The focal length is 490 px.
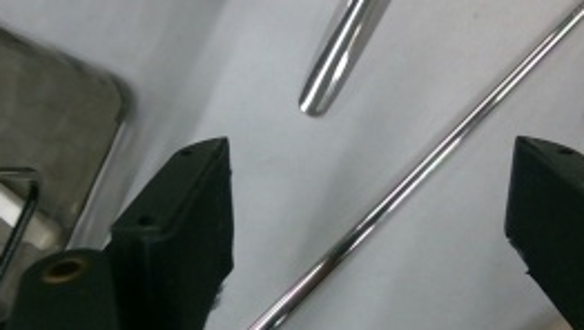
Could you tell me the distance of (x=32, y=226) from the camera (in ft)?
0.499

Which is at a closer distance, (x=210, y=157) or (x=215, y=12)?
(x=210, y=157)

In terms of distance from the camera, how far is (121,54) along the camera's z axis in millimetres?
177

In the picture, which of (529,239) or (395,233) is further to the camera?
(395,233)

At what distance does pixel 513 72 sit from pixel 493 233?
5.3 centimetres

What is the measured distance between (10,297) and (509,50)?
17.4cm

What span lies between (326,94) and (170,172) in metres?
0.088

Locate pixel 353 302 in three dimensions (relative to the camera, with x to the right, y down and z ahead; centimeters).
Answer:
(2.1, 4.5, 16.1)

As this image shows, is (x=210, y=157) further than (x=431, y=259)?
No

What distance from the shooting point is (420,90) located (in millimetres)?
159

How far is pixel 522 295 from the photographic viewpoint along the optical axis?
5.98 inches

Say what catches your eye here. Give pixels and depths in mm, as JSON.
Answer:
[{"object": "thin steel rod", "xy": [429, 170], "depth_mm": 158}]

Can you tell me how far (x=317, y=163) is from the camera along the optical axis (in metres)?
0.164

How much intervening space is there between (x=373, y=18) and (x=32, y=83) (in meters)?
0.104

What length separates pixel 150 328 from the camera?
0.070 m

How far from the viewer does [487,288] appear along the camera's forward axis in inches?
6.06

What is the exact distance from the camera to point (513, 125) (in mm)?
153

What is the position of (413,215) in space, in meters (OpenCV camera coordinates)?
(0.040, 0.017, 0.158)
